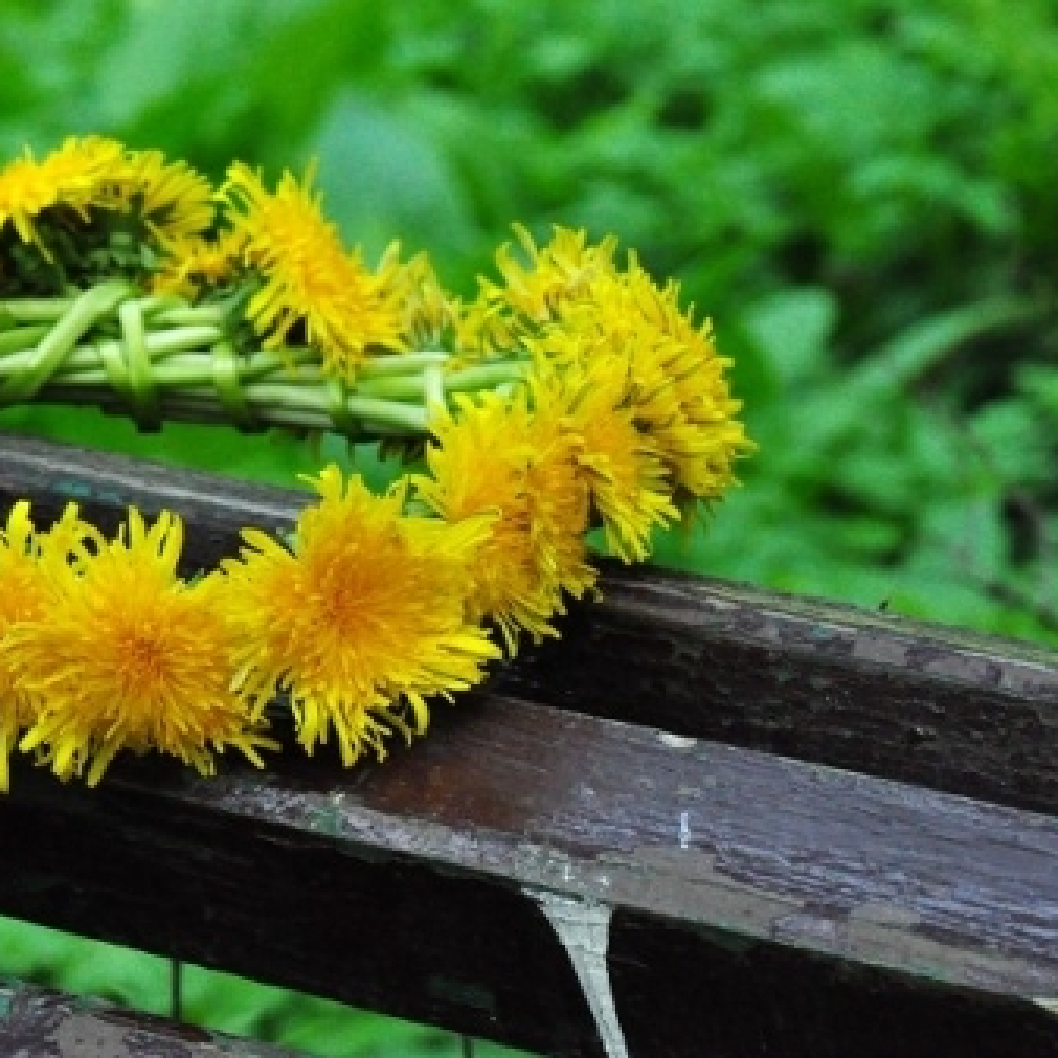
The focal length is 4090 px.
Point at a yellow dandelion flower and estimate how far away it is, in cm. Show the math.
Location: (356, 616)
Edges: (350, 764), (356, 478)
Size in pixels = sqrt((356 - 350)**2 + (764 - 478)**2) = 286 px
True size ~ 4.4 cm
Distance = focal length * true size / size in pixels = 4090 * 4.4 / 286 = 62.9 cm
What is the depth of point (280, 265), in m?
0.727
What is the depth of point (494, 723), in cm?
62.8
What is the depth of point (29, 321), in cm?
74.8
